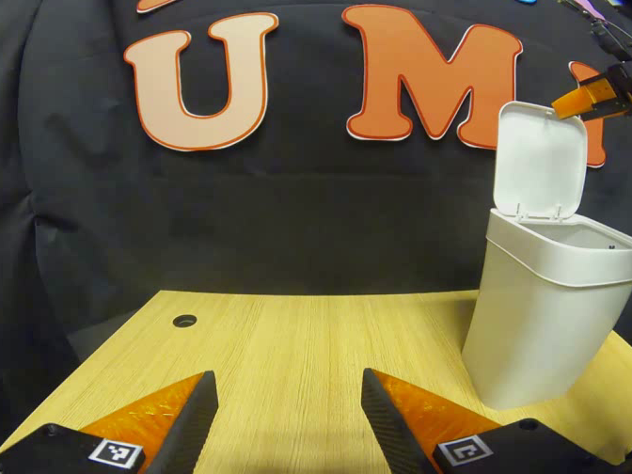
**Question:** In terms of distance to the camera, which is greater: pixel (449, 319) or pixel (495, 285)? Answer in JSON.
**Answer:** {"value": "pixel (449, 319)"}

**Question:** Is pixel (180, 292) out past 30 inches from the camera? Answer in JSON.
**Answer:** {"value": false}

**Question:** Straight-line distance, pixel (449, 319) to pixel (275, 258) (inches)? Answer in JSON.
**Answer:** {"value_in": 15.6}

**Question:** What's the distance from my viewpoint to pixel (275, 258) (inches)? Answer in JSON.
**Answer:** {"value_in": 23.8}

**Question:** For the log: distance between pixel (180, 292) and pixel (329, 434) (inches)? Answer in JSON.
**Answer:** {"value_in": 19.5}

**Question:** Who's closer to the camera, pixel (329, 434) or pixel (234, 356)? Answer in JSON.
**Answer:** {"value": "pixel (329, 434)"}

**Question:** Please estimate how far pixel (115, 93) lies from pixel (495, 285). Report lengths in inches. Answer in JSON.
**Answer:** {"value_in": 29.2}

